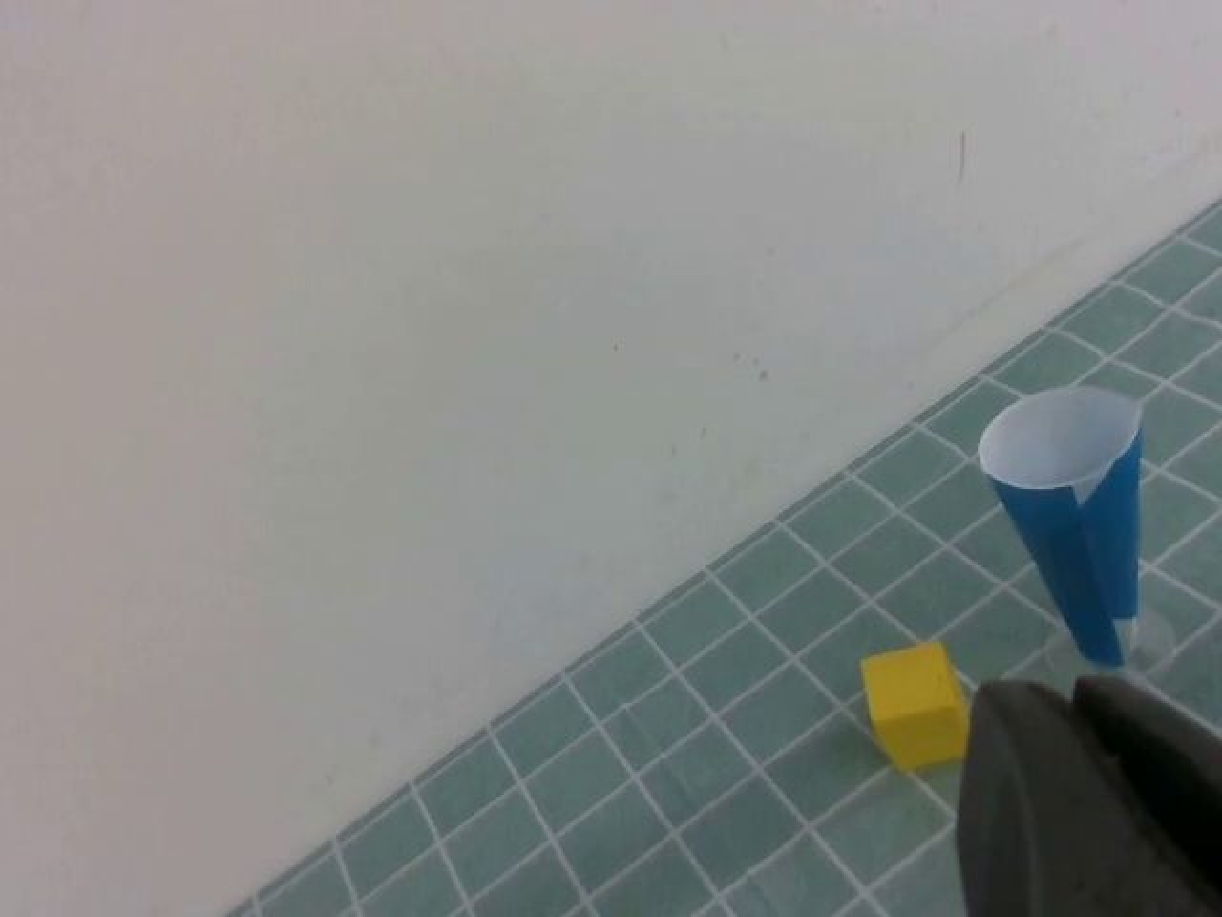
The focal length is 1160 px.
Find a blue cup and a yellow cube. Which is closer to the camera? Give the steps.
Blue cup: at (1062, 449), depth ≈ 44.8 cm
Yellow cube: at (919, 707), depth ≈ 49.6 cm
Comparison: 44.8 < 49.6
Answer: blue cup
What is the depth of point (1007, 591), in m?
0.577
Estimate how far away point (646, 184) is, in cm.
56.3
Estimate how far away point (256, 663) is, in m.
0.578
